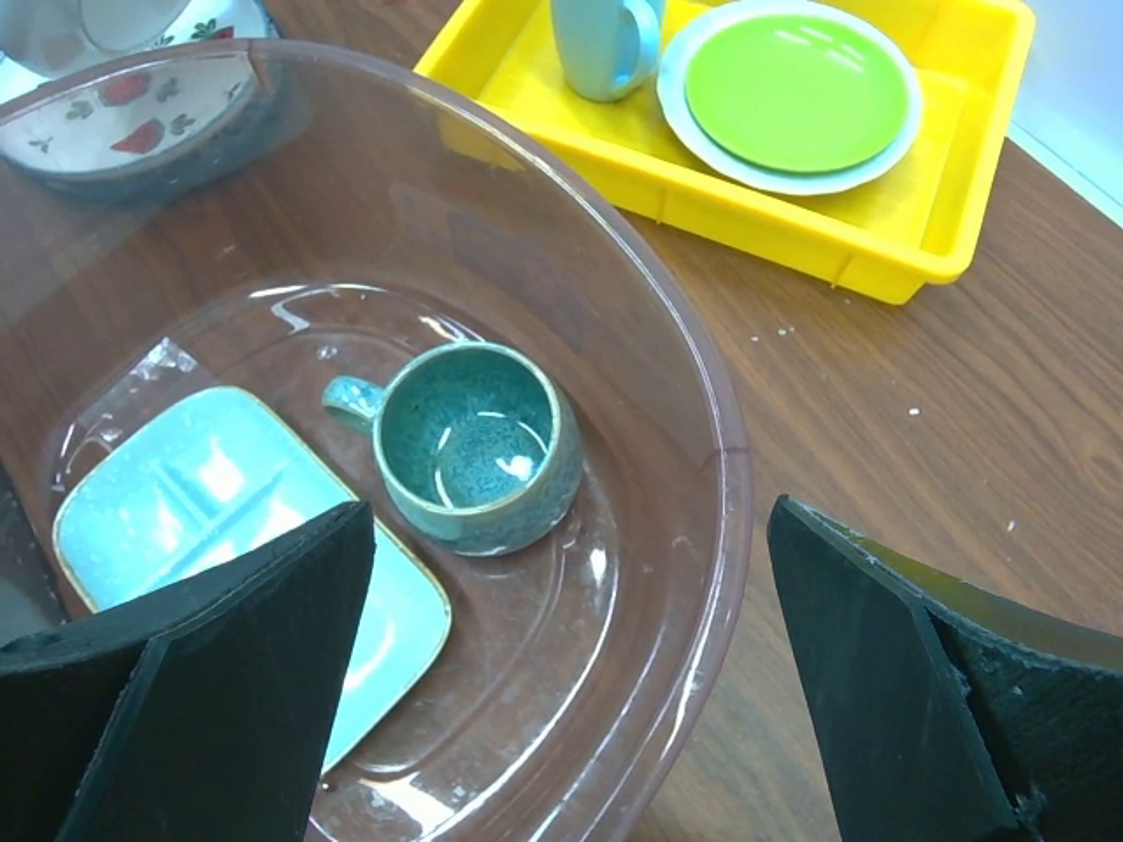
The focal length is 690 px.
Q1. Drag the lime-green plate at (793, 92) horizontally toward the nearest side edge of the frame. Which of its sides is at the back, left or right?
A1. left

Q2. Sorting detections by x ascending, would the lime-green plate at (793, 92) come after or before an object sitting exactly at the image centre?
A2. after

